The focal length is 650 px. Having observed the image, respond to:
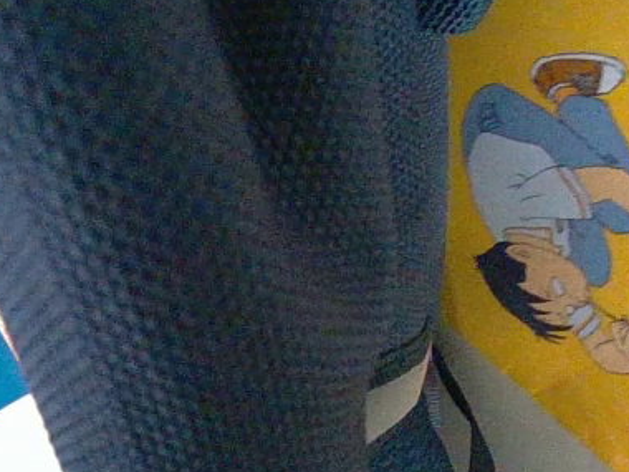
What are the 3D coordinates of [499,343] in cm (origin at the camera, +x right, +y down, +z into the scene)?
(6.5, 3.8, 23.1)

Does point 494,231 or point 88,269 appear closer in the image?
point 88,269

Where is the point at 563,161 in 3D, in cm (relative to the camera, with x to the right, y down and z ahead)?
(6.5, -1.9, 17.7)

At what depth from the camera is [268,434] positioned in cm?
5.9

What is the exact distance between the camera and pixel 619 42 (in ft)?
0.496

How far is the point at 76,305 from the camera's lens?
5.2cm

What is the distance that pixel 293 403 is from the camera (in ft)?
0.199

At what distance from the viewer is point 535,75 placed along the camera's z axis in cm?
17.2

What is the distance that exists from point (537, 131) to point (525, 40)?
24 mm

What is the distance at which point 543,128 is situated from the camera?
0.582 feet

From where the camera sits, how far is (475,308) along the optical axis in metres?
0.234

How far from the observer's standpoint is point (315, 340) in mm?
64

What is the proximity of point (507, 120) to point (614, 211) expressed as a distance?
0.122 feet

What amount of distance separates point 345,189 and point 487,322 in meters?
0.174

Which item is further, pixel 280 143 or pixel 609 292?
pixel 609 292

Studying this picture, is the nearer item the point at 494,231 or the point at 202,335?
the point at 202,335

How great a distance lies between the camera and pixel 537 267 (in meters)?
0.201

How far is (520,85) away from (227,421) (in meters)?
0.146

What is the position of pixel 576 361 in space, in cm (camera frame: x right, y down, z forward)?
(8.1, 3.9, 20.5)

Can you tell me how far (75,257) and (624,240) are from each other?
0.157 metres

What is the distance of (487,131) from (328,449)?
0.481 ft
